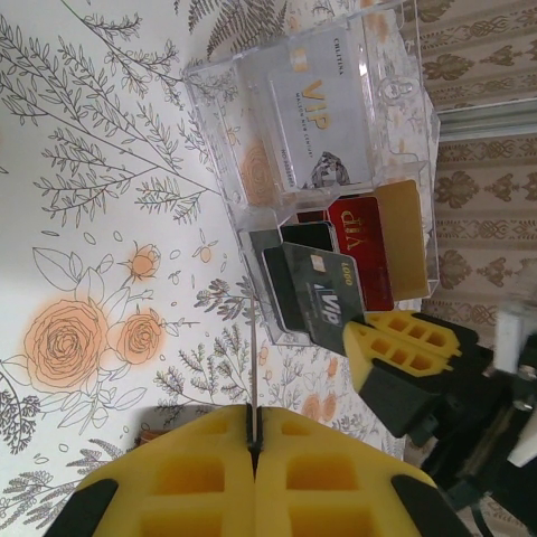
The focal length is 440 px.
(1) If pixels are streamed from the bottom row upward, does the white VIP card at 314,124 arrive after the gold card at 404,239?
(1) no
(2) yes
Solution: (2) yes
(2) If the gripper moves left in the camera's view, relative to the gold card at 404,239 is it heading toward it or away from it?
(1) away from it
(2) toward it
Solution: (1) away from it
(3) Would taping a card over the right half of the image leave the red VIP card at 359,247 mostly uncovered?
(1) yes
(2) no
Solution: (2) no
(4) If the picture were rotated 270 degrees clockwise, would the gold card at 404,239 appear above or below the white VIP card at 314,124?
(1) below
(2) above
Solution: (2) above
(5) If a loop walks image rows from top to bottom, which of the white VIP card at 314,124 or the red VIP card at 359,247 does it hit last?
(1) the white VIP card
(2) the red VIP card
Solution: (2) the red VIP card
